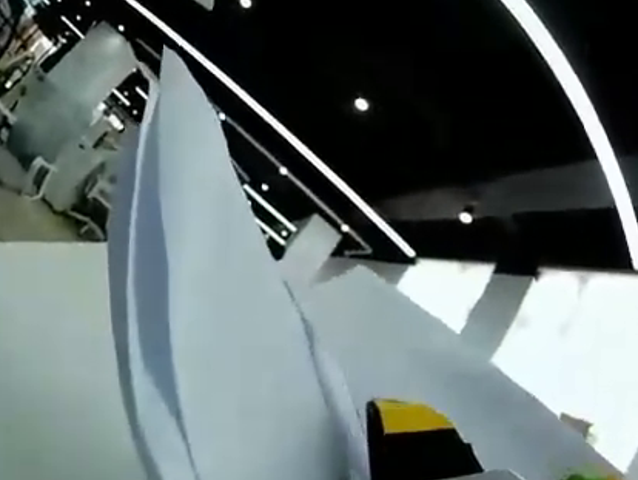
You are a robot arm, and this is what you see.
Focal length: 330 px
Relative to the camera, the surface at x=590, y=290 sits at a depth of 7.3 feet.
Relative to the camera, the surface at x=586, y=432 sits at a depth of 3.2 feet.
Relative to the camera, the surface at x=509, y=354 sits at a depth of 8.4 feet.
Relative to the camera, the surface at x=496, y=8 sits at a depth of 4.6 feet.
